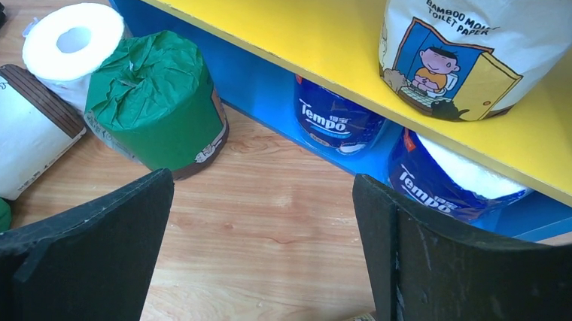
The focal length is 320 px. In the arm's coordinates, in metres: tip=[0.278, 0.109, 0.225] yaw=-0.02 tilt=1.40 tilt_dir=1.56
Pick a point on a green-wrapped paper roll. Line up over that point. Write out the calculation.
Green-wrapped paper roll: pixel (154, 106)
Where the gripper would land: (280, 259)
Offset right in the image: about -0.107 m
Offset up in the image: about 0.109 m
Image right, in the arm's axes = (cos(yaw), sin(yaw)) = (cos(-0.02), sin(-0.02)) = (1.000, -0.020)
Image up, in the arm's axes = (-sin(yaw), cos(yaw)) = (0.020, 1.000)
Move = offset right * image right + offset up * image up = -0.107 * (1.000, -0.020) + 0.109 * (0.020, 1.000) = (-0.105, 0.111) m
Target = tip + move = (0.278, 0.109) + (-0.105, 0.111) = (0.173, 0.220) m
Distance to move = sqrt((-0.105)^2 + 0.111^2) = 0.153 m
Lined up before the move (within 0.02 m)? 0.153 >= 0.02, so no
